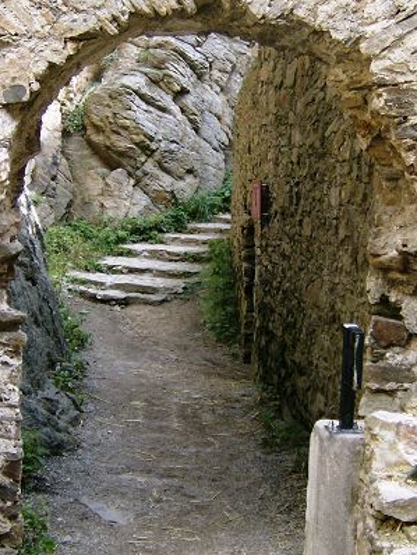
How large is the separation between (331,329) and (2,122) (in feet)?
9.19

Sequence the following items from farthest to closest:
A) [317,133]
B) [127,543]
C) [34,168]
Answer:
[34,168] > [317,133] > [127,543]

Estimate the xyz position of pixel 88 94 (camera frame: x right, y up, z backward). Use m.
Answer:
(-1.98, 3.02, -13.93)

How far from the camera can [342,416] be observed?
3183mm

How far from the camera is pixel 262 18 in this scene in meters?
3.11

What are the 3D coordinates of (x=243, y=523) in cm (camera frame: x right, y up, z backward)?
(18, -130, -464)

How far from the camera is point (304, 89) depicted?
596cm

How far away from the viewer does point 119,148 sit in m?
13.5

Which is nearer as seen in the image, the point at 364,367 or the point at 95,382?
the point at 364,367

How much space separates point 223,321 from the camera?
9.46m

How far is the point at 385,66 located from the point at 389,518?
5.12 feet

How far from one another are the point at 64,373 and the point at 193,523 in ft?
8.31

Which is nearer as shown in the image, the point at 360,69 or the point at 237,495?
the point at 360,69

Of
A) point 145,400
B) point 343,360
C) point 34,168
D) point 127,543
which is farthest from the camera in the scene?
point 34,168

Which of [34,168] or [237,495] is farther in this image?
[34,168]

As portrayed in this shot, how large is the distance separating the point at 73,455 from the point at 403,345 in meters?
2.86

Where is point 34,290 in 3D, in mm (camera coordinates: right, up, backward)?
(-1409, -106, -6919)

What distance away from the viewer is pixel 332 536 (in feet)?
10.3

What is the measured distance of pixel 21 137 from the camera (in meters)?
3.27

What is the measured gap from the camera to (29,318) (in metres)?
6.47

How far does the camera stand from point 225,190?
14.2 m

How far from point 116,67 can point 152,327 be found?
6.52 m

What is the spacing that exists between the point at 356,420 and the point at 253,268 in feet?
18.0
